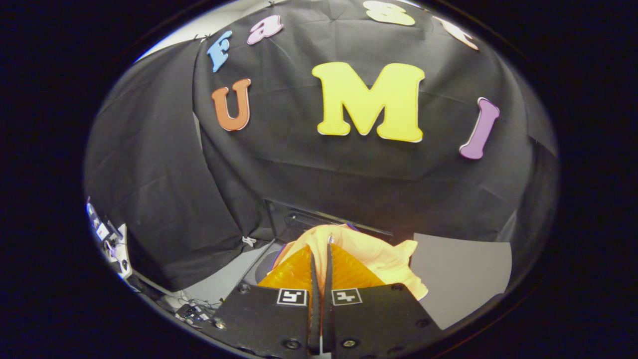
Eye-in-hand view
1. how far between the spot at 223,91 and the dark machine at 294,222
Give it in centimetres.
Roughly 83.3 centimetres.
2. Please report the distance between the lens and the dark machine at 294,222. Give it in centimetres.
Somewhere near 42.2 centimetres.
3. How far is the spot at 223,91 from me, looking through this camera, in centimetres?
Close to 59.2 centimetres.
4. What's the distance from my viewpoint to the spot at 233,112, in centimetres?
Roughly 65.7 centimetres.
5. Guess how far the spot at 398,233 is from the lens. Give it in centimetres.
Somewhere near 69.0 centimetres.
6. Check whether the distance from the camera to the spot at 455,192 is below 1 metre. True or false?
True
